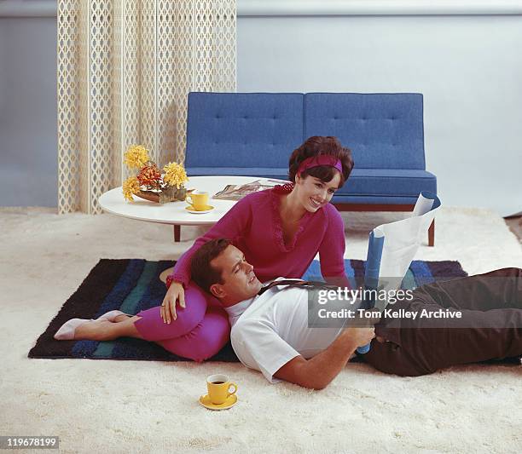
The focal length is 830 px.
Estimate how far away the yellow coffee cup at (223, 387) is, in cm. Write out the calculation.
Edges: (219, 374), (219, 405)
Physical span: about 9.2 cm
Span in the image = 405 - 374 = 31 px
Distance = focal length * physical span / span in the image = 830 * 9.2 / 31 = 246.3 cm
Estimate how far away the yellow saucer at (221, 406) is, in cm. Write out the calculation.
Edges: (199, 401), (236, 402)
Physical span: about 11.3 cm
Span in the image = sqrt((236 - 199)^2 + (402 - 401)^2) = 37 px
Distance = focal length * physical span / span in the image = 830 * 11.3 / 37 = 253.5 cm
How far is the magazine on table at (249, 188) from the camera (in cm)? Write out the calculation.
Edges: (212, 197), (287, 181)
Physical span: about 36.6 cm
Span in the image = sqrt((287 - 212)^2 + (197 - 181)^2) = 77 px
Distance = focal length * physical span / span in the image = 830 * 36.6 / 77 = 394.5 cm
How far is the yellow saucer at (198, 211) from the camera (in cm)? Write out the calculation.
Edges: (185, 210), (214, 210)
Physical span: about 12.4 cm
Span in the image = 214 - 185 = 29 px
Distance = focal length * physical span / span in the image = 830 * 12.4 / 29 = 354.9 cm
